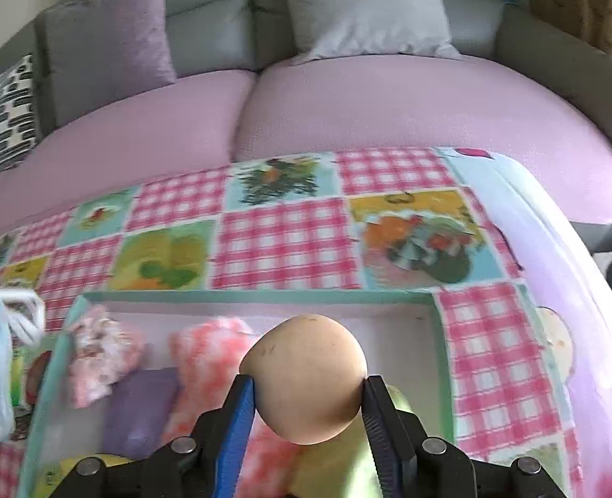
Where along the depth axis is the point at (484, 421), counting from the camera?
16.0 centimeters
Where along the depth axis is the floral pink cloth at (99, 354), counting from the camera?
19.2 centimeters
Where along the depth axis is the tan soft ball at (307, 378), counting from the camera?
11.1 centimeters
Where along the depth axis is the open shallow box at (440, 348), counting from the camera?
17.8 centimeters
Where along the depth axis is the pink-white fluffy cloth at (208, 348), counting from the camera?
14.9 centimeters
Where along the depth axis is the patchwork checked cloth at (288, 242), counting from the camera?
28.8 centimeters
